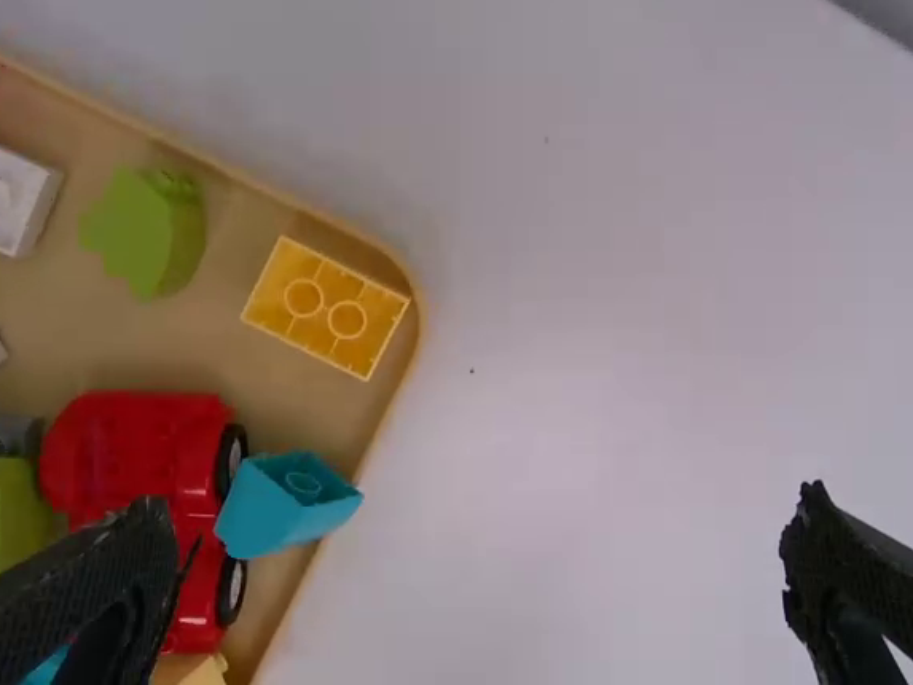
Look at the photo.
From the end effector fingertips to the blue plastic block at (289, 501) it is 12.8 centimeters.
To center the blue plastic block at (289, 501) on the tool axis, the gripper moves 6.1 centimeters left and 7.4 centimeters down.
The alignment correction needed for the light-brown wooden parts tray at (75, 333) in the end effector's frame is 14.8 centimeters left and 3.6 centimeters down.
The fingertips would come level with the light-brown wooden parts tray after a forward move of 13.1 centimeters.
